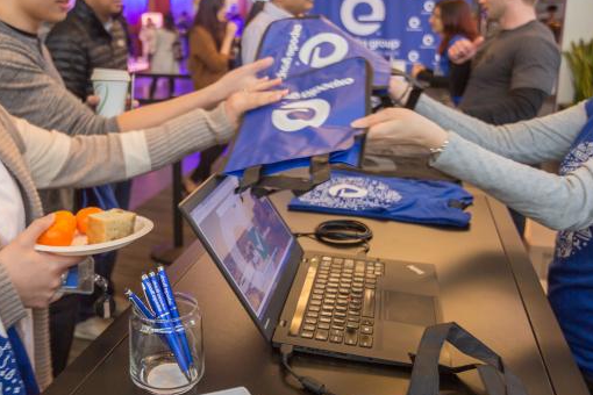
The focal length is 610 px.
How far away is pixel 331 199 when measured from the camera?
1628 mm

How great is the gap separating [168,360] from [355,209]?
2.60 ft

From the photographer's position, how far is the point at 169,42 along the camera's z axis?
6697 mm

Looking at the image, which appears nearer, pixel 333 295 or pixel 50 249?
pixel 50 249

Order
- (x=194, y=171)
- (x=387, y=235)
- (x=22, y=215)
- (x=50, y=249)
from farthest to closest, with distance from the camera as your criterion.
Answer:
(x=194, y=171), (x=387, y=235), (x=22, y=215), (x=50, y=249)

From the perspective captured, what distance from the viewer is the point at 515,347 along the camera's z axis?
3.39 feet

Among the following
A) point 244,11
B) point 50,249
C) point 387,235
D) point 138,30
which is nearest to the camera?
point 50,249

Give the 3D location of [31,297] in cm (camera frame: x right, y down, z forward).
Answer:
(-38, 15, 86)

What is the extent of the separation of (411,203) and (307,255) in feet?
1.43

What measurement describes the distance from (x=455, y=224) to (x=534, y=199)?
366mm

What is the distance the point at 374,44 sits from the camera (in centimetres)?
469

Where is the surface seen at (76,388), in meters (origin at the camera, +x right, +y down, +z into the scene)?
(-0.30, 0.26, 0.83)

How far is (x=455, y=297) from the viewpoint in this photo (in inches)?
46.4

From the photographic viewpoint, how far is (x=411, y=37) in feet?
15.0

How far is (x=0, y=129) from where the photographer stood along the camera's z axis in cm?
112

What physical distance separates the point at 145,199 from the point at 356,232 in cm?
372

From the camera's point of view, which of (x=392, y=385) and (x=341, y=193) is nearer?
(x=392, y=385)

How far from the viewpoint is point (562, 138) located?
5.26 ft

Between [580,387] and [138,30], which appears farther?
[138,30]

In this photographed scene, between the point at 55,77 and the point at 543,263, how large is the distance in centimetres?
268

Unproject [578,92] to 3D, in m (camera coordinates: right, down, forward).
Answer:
(2.05, -0.79, 4.75)

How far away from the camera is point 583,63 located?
462 centimetres

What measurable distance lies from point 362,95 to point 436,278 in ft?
1.24
